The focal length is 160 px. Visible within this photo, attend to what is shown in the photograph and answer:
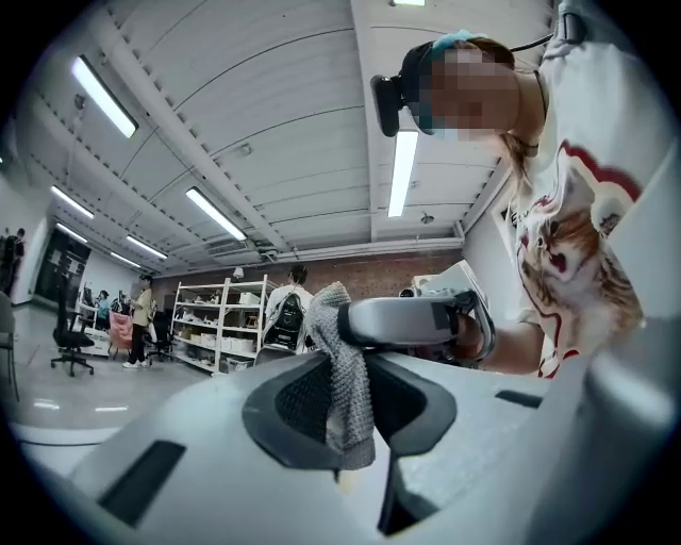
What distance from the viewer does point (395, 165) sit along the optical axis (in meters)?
1.50

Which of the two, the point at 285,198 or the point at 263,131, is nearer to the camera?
the point at 263,131

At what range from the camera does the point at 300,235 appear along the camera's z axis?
3.40 meters

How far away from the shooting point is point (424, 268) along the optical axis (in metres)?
3.18

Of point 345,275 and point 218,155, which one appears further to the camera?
point 345,275

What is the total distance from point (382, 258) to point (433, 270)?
44.29 inches

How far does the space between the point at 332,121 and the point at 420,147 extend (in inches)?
43.06

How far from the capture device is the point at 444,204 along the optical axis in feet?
8.16

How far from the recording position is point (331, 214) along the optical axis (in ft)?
9.10

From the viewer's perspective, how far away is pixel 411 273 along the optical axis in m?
3.19

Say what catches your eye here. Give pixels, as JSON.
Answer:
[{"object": "cloth", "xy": [343, 394]}]

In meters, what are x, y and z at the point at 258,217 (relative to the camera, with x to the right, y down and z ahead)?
(-1.524, -0.954, 2.640)

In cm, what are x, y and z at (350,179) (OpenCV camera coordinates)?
(11.4, -128.6, 209.4)

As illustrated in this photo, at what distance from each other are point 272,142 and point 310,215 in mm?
1419

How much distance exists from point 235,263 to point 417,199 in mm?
4482

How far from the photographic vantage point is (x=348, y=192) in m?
2.32

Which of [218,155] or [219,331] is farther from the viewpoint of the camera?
[219,331]

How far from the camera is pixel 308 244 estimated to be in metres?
3.75
